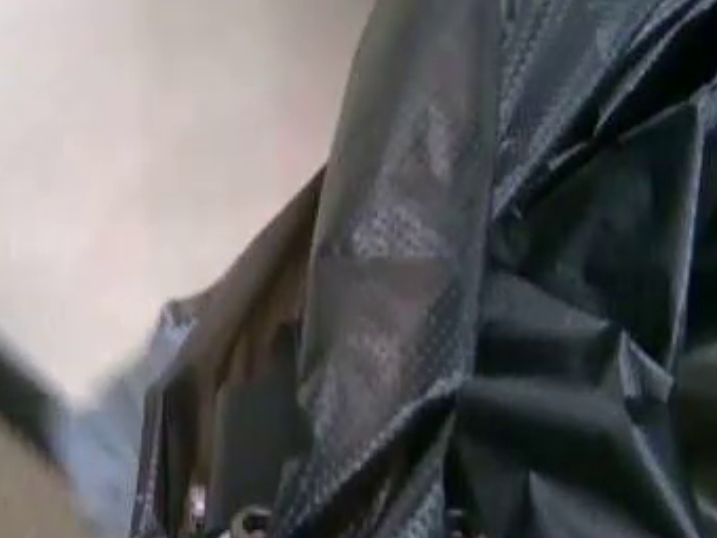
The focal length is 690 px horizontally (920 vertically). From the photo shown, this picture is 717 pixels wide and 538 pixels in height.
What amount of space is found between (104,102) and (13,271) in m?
0.13

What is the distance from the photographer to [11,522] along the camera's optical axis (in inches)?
18.69

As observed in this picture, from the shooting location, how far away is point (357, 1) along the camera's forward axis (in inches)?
13.13

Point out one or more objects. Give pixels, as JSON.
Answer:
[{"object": "bag", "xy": [597, 279]}]

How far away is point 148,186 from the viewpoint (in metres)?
0.39

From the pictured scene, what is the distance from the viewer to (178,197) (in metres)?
0.39

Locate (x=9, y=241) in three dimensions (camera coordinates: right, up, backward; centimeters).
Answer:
(-21.6, 1.4, -40.0)

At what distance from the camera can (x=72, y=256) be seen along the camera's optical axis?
16.18 inches

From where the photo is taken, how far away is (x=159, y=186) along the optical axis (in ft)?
1.26

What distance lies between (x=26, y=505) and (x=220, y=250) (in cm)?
23.9

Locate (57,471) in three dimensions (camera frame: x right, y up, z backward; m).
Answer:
(-0.246, -0.124, -0.524)

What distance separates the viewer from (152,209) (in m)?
0.40

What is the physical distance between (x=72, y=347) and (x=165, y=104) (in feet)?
0.59

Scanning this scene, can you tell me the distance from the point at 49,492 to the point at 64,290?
16.4cm

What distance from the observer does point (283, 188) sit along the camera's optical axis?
392mm
